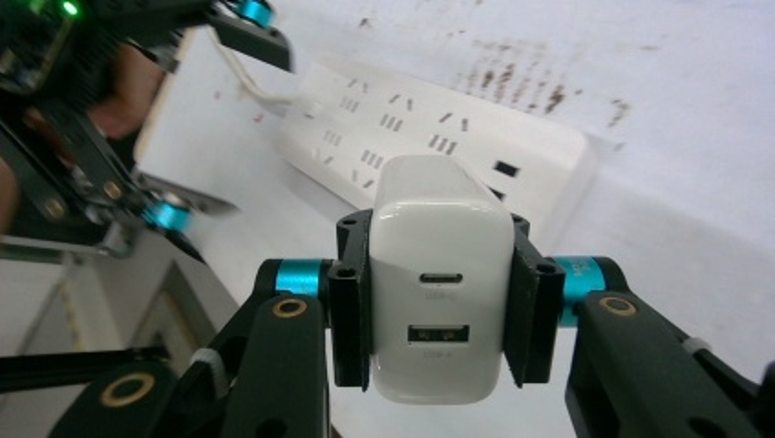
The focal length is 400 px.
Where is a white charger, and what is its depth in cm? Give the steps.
Location: (443, 225)
Edges: (371, 280), (509, 280)
Span in the image = 509 − 371 = 138 px
True span ≈ 3.0 cm
Distance = focal length × true span / span in the image = 400 × 3.0 / 138 = 8.7 cm
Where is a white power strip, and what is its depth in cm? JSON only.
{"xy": [370, 115], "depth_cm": 25.5}
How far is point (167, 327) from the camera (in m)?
1.580
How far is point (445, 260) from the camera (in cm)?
8.3
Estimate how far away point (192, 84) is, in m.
0.481
